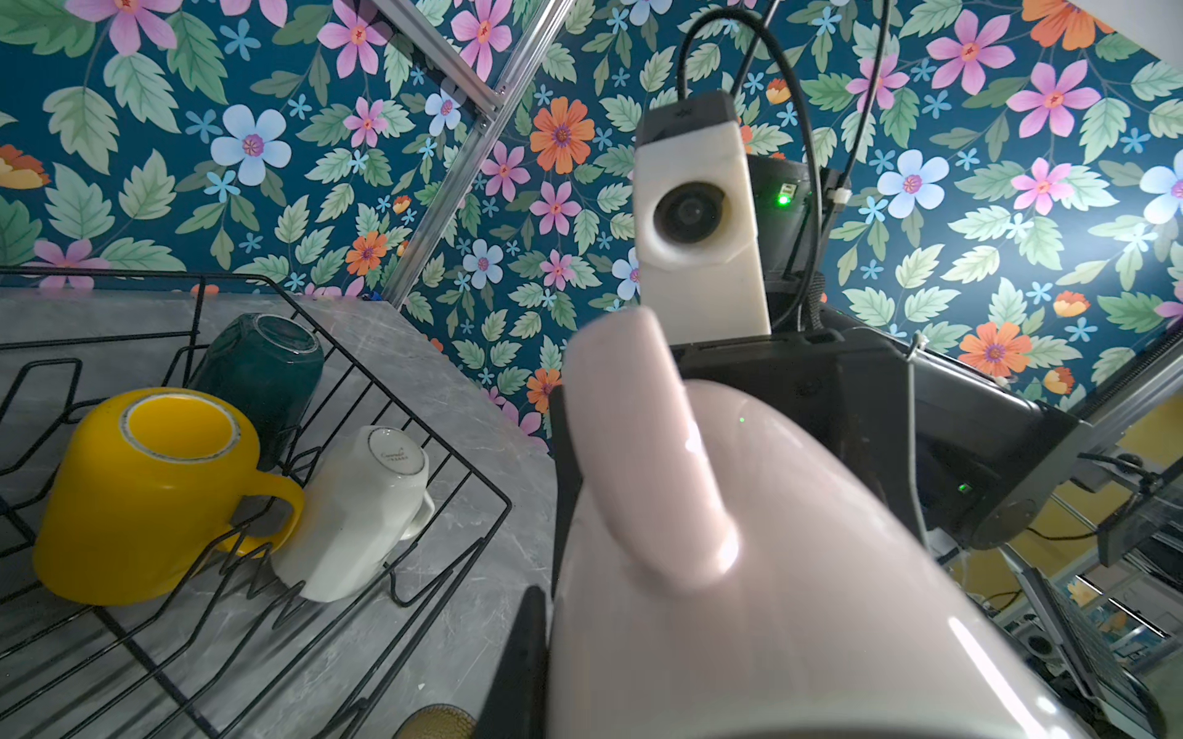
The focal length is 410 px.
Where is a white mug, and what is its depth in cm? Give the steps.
Location: (367, 501)
Edge pixels: (313, 476), (389, 552)
Apparent size = √((389 - 313)² + (552 - 476)²) = 107 px
Real size ≈ 7.6 cm
Distance = focal length × real size / apparent size = 410 × 7.6 / 107 = 29.1 cm
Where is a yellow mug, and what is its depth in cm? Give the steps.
Location: (158, 473)
Edge pixels: (113, 397), (185, 572)
Apparent size = √((185 - 113)² + (572 - 397)²) = 189 px
Real size ≈ 10.8 cm
Distance = focal length × real size / apparent size = 410 × 10.8 / 189 = 23.4 cm
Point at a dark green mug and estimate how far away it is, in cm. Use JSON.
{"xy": [260, 367], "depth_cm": 30.6}
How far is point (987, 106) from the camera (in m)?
0.589
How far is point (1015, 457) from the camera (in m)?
0.318
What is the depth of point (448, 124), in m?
0.699
